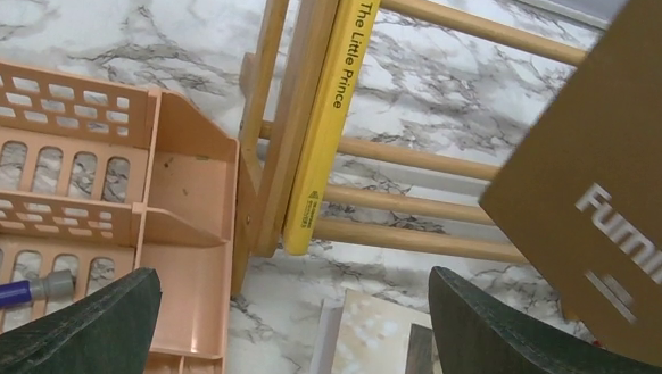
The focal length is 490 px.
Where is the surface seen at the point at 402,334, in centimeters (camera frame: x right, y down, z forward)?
(5.4, 11.3, 37.0)

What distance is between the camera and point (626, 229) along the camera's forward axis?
202 mm

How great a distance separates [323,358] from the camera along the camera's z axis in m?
0.38

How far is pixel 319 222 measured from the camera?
1.054 feet

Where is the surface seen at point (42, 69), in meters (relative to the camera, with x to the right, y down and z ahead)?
(-0.174, -0.071, 0.295)

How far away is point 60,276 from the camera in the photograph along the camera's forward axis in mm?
317

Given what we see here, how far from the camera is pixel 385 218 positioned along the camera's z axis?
17.88 inches

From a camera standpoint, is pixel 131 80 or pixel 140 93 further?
pixel 131 80

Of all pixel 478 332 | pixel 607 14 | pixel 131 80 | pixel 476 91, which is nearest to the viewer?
pixel 478 332

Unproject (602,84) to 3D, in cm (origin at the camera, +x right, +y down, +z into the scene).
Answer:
(11.3, -4.2, 21.0)

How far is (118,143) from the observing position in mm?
376

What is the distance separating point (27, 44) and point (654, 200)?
431 millimetres

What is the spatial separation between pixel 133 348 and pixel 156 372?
0.23 metres

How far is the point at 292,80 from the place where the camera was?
255 millimetres

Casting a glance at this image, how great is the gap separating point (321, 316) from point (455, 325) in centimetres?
28.5

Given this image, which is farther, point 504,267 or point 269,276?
point 504,267

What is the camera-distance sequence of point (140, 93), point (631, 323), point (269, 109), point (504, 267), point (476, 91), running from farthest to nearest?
point (476, 91) > point (504, 267) > point (269, 109) > point (140, 93) > point (631, 323)

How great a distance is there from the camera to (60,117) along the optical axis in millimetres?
348

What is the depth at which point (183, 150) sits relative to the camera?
0.39 meters

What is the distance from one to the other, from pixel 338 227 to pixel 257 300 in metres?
0.10

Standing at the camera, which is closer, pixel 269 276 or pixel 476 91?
pixel 269 276

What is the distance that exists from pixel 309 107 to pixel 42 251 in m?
0.22

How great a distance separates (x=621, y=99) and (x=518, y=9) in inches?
19.85
